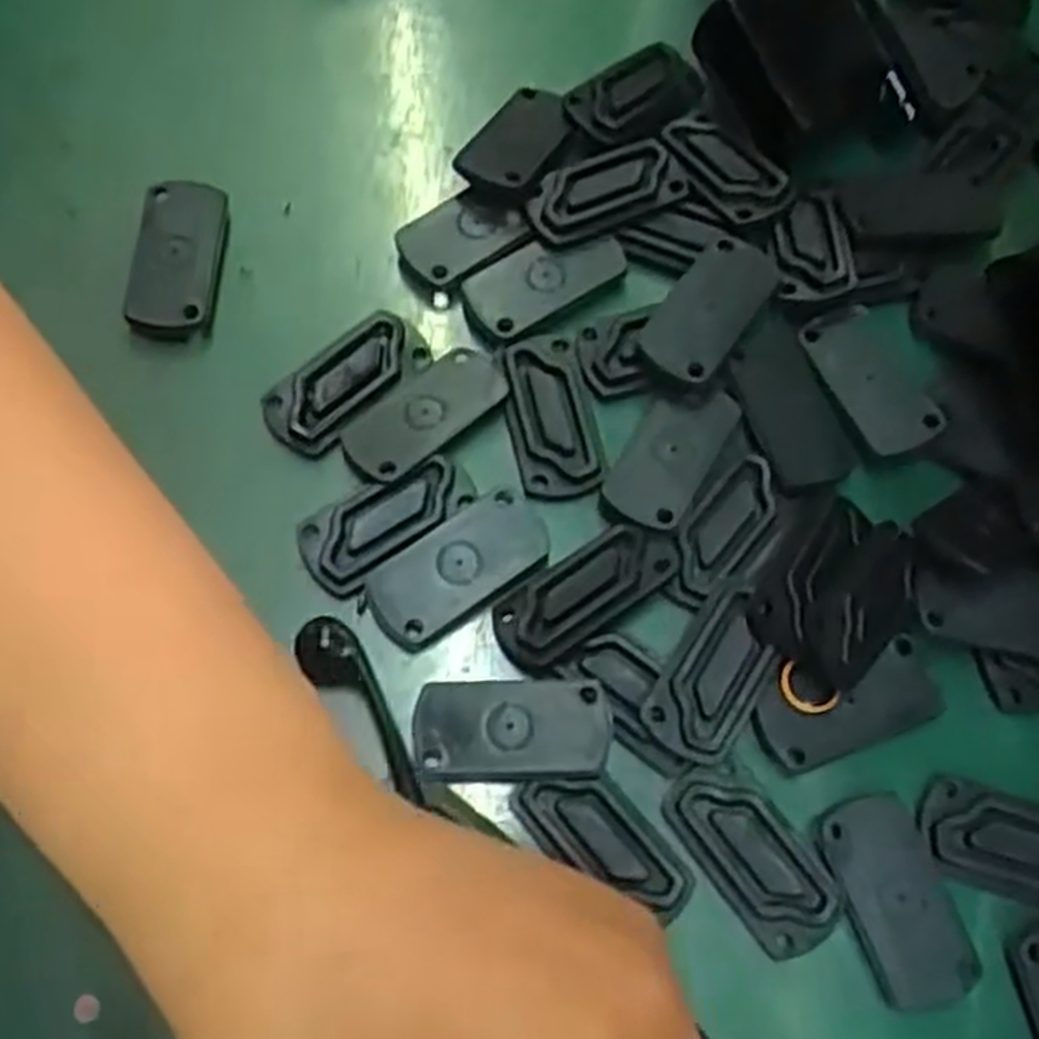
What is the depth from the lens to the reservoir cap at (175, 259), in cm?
30.3
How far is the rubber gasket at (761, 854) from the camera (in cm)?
25.6
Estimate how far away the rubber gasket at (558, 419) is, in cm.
29.2
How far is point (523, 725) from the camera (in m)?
0.26
